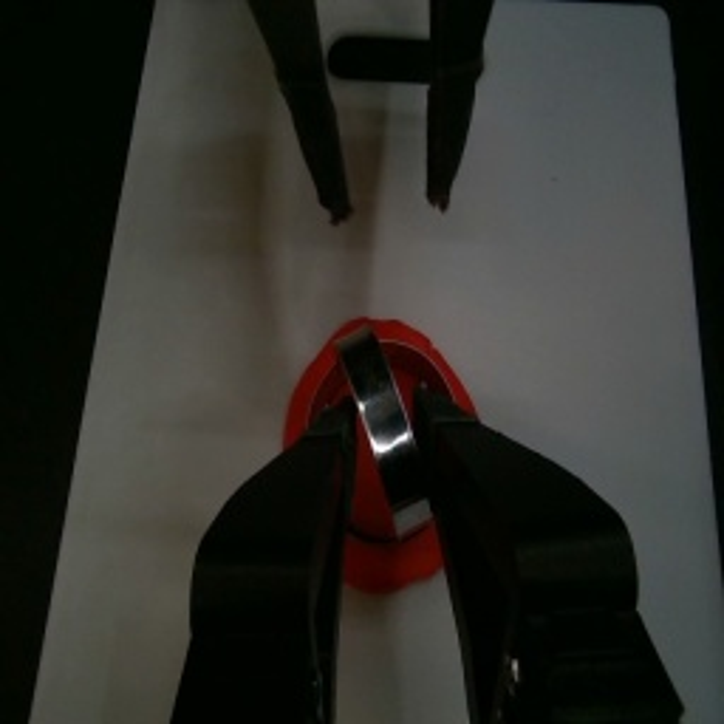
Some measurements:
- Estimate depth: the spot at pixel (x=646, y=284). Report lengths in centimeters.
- 21.4 centimeters
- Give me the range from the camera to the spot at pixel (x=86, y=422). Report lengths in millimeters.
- 210 millimeters
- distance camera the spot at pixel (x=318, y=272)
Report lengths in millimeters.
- 224 millimeters
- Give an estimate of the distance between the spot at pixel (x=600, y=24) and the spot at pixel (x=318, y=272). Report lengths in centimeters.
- 20.3 centimeters
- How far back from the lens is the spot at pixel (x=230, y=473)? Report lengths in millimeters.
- 200 millimeters
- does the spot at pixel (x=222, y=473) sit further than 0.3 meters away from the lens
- No
